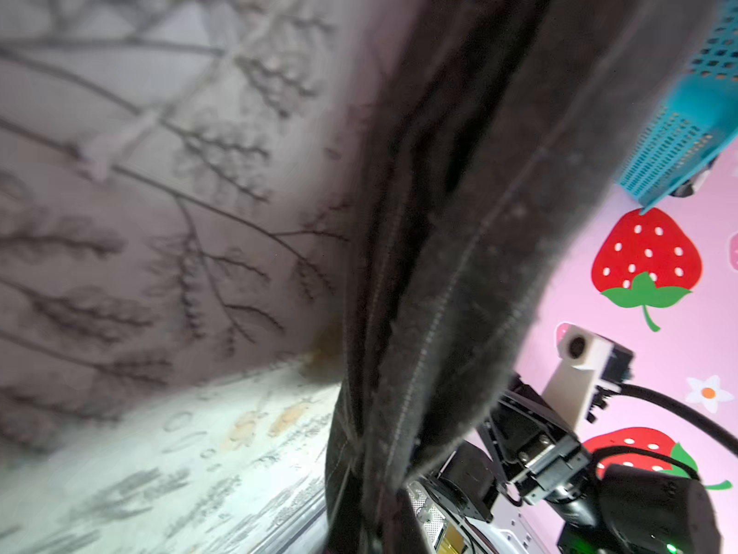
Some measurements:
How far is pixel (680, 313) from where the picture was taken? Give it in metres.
Looks like 0.565 m.

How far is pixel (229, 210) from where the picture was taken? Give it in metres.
Looks like 0.056 m.

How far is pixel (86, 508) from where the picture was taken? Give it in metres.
Looks like 0.069 m.

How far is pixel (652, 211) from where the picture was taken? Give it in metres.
Looks like 0.594 m.

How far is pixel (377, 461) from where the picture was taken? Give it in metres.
Looks like 0.070 m.

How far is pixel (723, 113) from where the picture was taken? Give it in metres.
Looks like 0.323 m.

